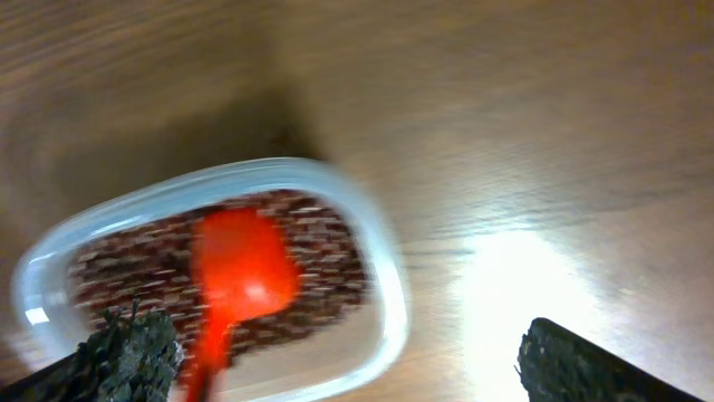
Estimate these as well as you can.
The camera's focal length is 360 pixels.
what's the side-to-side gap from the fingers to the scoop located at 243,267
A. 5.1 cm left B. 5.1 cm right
A.

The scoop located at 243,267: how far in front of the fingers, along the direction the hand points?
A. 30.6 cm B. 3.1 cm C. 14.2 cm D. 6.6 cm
D.

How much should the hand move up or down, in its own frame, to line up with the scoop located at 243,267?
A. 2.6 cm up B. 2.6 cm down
B.

